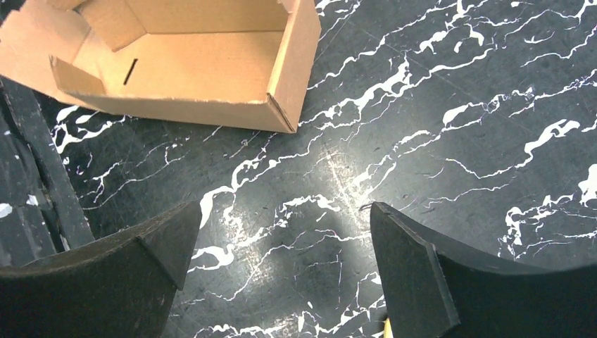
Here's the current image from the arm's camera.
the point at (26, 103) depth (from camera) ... 300 mm
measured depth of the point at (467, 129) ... 268 mm
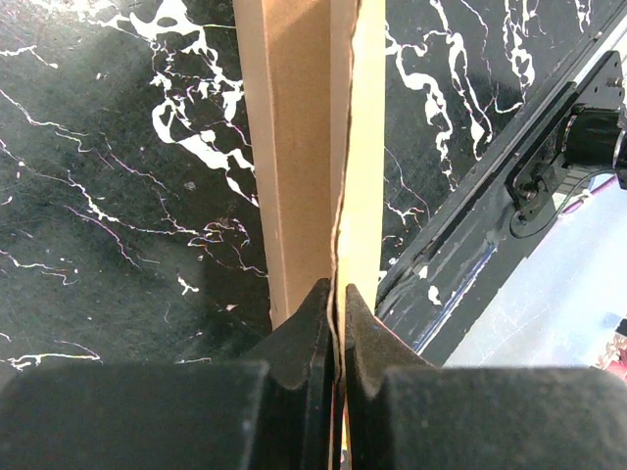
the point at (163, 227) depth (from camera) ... 249 mm
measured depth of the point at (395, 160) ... 323 mm
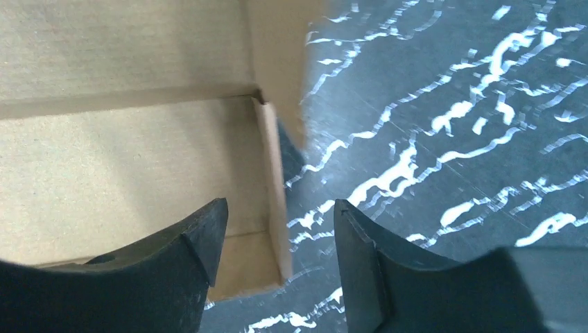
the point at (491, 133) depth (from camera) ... 204 mm
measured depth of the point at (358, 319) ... 96 mm
